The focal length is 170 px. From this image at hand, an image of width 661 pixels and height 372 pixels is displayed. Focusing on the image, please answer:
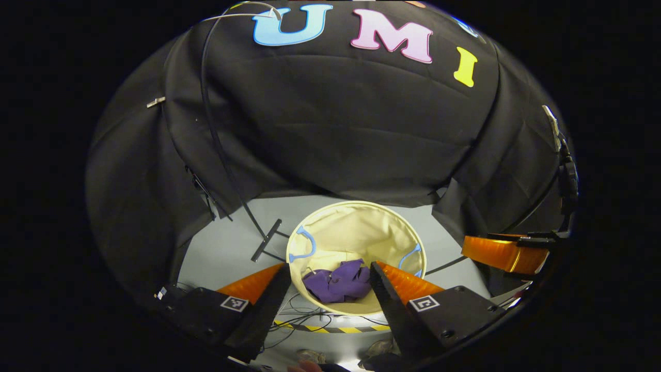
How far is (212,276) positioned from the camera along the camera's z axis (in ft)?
2.245

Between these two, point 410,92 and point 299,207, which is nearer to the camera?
point 410,92

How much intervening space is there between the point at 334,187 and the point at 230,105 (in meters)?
0.721

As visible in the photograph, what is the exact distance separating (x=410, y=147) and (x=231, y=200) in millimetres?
1165

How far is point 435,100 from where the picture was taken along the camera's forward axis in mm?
510

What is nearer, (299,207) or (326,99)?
(326,99)

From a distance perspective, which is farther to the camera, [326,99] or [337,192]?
[337,192]

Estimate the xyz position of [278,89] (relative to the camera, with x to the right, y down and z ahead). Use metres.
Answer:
(-0.197, -0.426, 0.491)

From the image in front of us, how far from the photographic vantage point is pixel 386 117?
0.595 metres

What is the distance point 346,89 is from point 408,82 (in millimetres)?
252

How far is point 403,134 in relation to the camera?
66.0 cm

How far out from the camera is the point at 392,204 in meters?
1.056

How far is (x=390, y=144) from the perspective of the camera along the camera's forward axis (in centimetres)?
70.5

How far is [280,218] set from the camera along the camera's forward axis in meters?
1.019

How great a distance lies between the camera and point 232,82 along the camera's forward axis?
1.433 feet

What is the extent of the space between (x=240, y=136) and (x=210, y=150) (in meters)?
0.234

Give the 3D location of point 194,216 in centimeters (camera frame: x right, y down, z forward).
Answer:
(-92.7, 20.8, 83.0)
